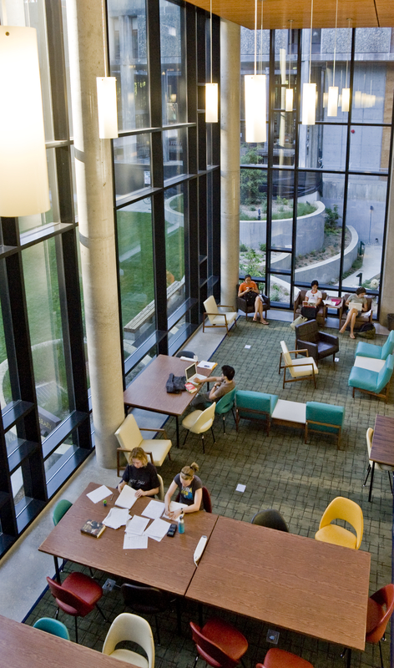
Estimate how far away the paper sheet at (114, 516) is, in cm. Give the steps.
Opposite edges: (126, 509), (114, 529)
Actual size ≈ 23.4 cm
Apparent size = √((126 − 114)² + (529 − 509)²) = 23 px
Focal length ≈ 600 px
Distance from the camera = focal length × actual size / apparent size = 600 × 23.4 / 23 = 610.4 cm
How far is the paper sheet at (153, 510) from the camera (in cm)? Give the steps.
Opposite edges: (145, 507), (163, 513)
Actual size ≈ 18.5 cm
Apparent size = √((163 − 145)² + (513 − 507)²) = 19 px
Distance from the camera = focal length × actual size / apparent size = 600 × 18.5 / 19 = 584.2 cm
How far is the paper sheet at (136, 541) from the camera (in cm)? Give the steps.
Opposite edges: (123, 541), (147, 542)
Actual size ≈ 22.7 cm
Apparent size = √((147 − 123)² + (542 − 541)²) = 24 px
Distance from the camera = focal length × actual size / apparent size = 600 × 22.7 / 24 = 567.5 cm
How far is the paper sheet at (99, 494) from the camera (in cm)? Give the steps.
Opposite edges: (89, 499), (109, 488)
Actual size ≈ 23.0 cm
Apparent size = √((109 − 89)² + (499 − 488)²) = 23 px
Distance from the camera = focal length × actual size / apparent size = 600 × 23.0 / 23 = 600.0 cm
